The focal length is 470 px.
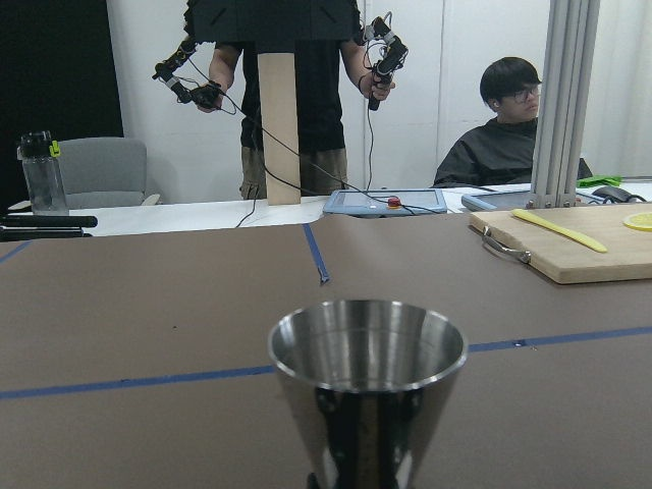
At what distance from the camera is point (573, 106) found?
703 millimetres

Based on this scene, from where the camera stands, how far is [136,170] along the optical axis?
7.299ft

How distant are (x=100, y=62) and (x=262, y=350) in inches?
90.79

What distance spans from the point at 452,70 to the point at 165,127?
5.148 feet

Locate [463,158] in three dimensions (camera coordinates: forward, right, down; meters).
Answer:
(1.805, 0.520, -0.338)

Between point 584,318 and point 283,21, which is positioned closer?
point 584,318

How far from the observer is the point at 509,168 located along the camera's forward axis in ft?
5.627

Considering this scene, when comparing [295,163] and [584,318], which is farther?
[295,163]

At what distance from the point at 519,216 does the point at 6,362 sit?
604 mm

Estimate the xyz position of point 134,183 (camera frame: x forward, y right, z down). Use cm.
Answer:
(224.1, -90.6, -29.9)

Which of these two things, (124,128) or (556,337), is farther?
(124,128)

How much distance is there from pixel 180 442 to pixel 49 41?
8.018ft

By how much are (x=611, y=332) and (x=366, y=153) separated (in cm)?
233.9

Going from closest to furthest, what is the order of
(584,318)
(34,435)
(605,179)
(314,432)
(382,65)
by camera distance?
1. (314,432)
2. (34,435)
3. (584,318)
4. (382,65)
5. (605,179)

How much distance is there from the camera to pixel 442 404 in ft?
0.680

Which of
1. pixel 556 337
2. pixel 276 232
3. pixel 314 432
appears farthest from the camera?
pixel 276 232

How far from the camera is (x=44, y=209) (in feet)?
3.270

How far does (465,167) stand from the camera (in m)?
1.784

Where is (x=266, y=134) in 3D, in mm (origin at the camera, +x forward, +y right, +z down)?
(1275, -162, -302)

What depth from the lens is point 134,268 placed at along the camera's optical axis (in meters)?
0.570

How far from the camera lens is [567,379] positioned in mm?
328

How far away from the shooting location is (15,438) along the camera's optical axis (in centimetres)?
28.8

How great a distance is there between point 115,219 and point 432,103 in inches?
76.19
